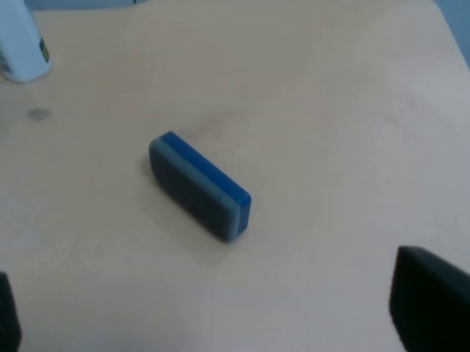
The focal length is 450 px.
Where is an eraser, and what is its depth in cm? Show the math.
Position in the image: (200, 187)
Opposite edges: (150, 146), (246, 226)
Size in the image = √((246 − 150)² + (226 − 146)²) = 125 px
Physical size ≈ 11.3 cm
Depth = focal length × physical size ÷ size in the image = 450 × 11.3 ÷ 125 = 40.7 cm
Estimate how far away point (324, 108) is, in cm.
50.0
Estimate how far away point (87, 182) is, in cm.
44.0
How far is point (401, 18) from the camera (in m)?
0.59
